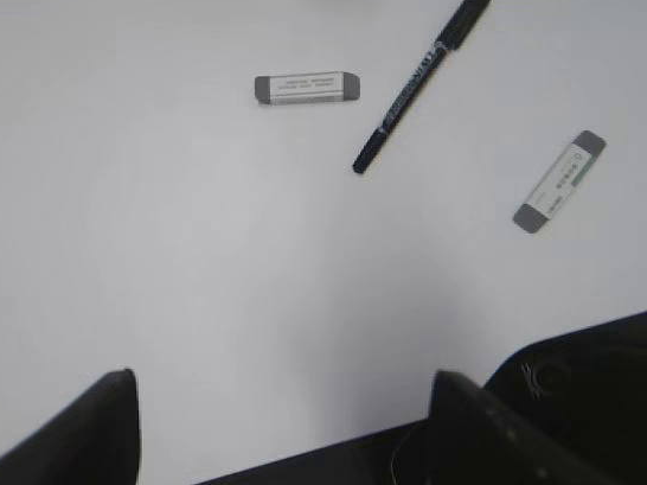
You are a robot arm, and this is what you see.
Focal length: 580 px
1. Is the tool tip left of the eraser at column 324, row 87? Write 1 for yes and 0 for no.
1
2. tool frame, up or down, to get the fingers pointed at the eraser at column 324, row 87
up
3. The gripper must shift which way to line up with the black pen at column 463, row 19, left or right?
right
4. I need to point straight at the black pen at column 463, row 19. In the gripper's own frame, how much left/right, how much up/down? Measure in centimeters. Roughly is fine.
11 to the right and 8 up
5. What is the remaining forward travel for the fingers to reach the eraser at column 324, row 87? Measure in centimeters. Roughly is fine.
28
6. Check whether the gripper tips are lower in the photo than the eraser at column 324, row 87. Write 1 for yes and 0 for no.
1
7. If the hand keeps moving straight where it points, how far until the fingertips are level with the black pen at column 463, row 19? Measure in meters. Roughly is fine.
0.29
